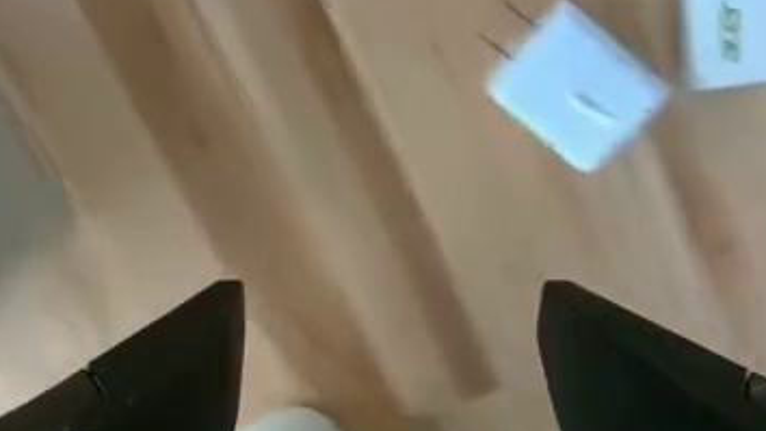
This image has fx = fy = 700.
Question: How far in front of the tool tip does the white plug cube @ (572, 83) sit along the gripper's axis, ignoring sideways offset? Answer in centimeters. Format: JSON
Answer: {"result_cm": 12.6}

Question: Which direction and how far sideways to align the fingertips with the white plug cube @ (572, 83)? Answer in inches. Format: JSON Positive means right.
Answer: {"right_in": 2.4}

